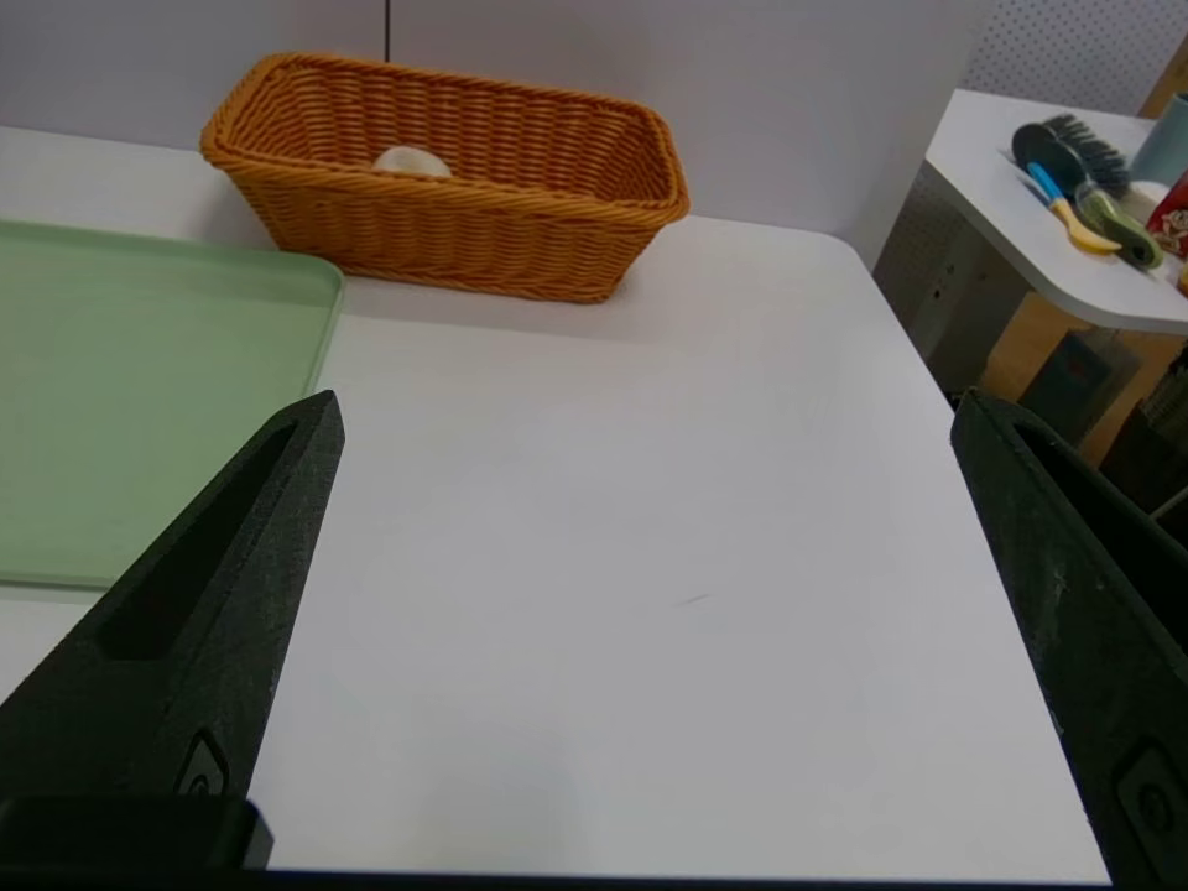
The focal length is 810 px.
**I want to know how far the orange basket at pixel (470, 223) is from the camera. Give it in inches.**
Roughly 19.0 in from the viewpoint.

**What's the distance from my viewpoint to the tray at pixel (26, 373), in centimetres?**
Around 40.7 cm.

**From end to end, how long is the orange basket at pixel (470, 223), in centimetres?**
Looks like 27.9 cm.

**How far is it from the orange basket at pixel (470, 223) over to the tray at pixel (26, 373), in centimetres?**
Around 25.0 cm.

